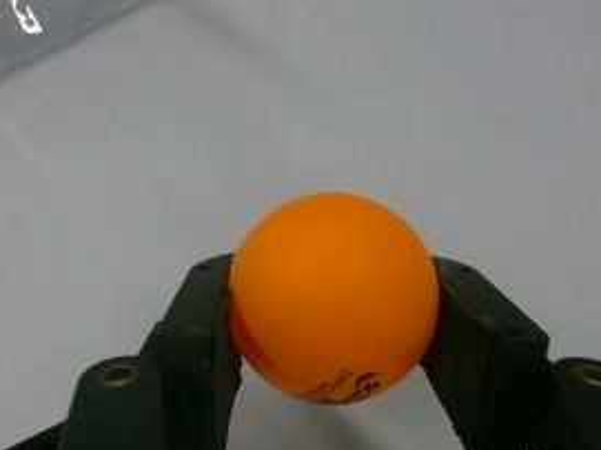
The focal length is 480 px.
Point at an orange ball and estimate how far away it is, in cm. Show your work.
Location: (333, 275)
Edges: (333, 193), (333, 402)
Span in pixels = 402 − 193 = 209 px
Physical span ≈ 3.4 cm
Distance = focal length × physical span / span in pixels = 480 × 3.4 / 209 = 7.8 cm
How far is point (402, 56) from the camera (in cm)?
21.0
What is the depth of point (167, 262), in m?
0.16
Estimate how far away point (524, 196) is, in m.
0.17
